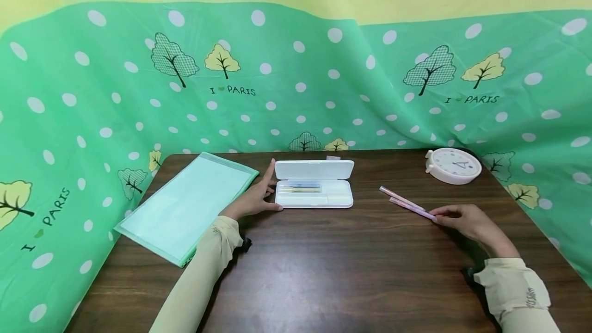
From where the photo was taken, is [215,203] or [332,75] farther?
[215,203]

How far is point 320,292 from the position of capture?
42.9cm

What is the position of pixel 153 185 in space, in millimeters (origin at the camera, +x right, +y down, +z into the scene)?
(-403, 60, 643)

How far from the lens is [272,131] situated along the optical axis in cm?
64.3

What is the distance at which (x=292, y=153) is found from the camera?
728 millimetres

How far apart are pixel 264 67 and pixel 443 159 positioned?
56.3cm

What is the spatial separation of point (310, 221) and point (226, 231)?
207 mm

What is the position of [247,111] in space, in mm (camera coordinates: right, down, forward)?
(-111, -169, 586)

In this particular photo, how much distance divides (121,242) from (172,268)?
169 millimetres

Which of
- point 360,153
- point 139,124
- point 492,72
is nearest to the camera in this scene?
point 492,72

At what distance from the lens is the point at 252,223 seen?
21.66 inches

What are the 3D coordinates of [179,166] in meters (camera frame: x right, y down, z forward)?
(-0.345, -0.003, 0.685)

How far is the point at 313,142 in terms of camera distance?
2.250ft

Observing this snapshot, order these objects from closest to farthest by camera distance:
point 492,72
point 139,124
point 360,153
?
point 492,72
point 139,124
point 360,153

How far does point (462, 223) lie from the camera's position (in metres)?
0.438

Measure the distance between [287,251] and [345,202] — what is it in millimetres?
199

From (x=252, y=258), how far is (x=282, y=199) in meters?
0.171

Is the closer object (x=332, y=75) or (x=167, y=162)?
(x=332, y=75)

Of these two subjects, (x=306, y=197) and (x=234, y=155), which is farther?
(x=234, y=155)

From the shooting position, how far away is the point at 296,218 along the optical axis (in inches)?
21.52

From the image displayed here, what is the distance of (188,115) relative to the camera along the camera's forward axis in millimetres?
611

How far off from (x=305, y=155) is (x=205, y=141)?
330 mm

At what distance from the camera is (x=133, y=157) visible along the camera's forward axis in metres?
0.585
